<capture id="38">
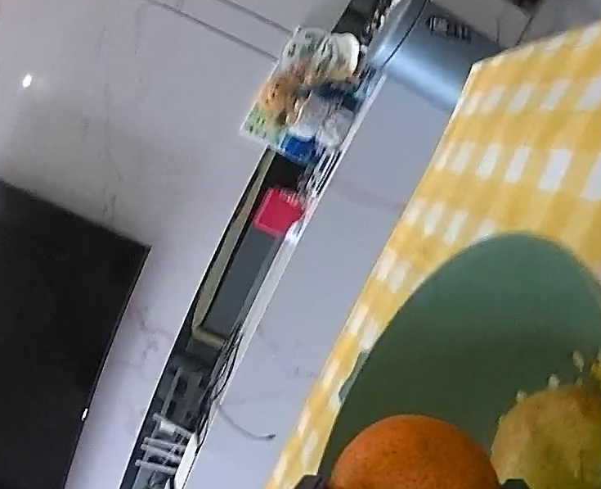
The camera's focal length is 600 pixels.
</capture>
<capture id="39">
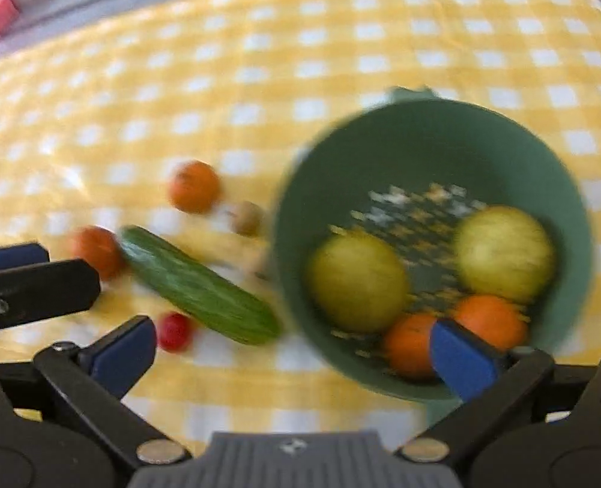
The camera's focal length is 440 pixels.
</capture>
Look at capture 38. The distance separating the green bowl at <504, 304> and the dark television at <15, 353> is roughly 6.5 ft.
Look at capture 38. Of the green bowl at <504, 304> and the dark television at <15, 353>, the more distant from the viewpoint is the dark television.
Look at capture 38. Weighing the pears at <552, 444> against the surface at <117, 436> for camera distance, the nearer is the pears at <552, 444>.
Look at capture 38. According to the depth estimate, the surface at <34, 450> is 6.4 ft from the camera.
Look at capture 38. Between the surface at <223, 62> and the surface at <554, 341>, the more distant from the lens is the surface at <223, 62>.
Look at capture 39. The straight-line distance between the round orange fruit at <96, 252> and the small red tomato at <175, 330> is 0.3 ft.
